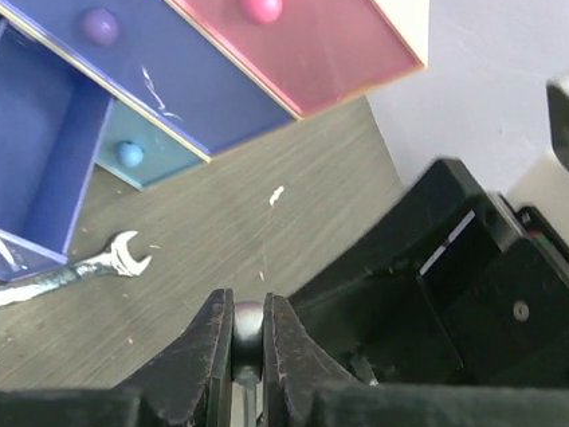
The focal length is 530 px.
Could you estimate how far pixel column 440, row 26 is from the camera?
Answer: around 722 mm
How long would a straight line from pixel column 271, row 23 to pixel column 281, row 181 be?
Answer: around 308 mm
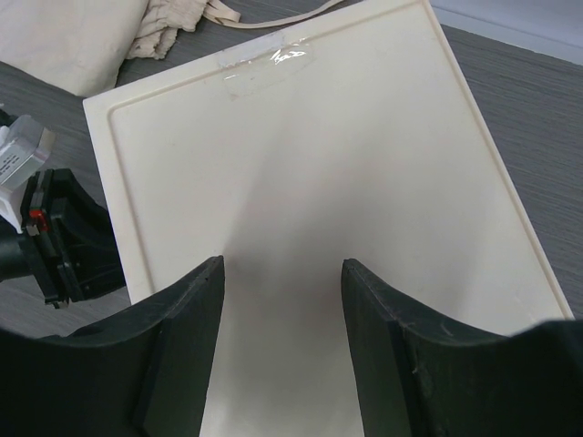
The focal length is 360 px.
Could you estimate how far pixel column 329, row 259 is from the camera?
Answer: around 155 mm
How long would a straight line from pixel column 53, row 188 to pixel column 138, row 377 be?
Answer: around 280 mm
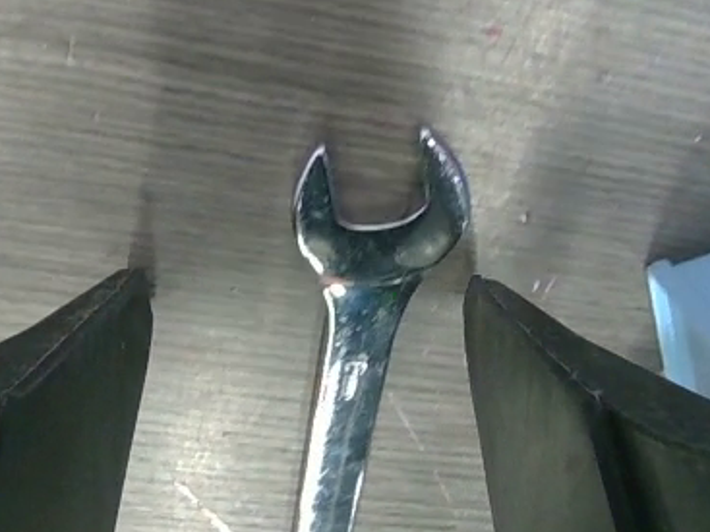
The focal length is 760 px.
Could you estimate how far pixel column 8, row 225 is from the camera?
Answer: around 139 mm
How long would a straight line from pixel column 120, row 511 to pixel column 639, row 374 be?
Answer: around 133 mm
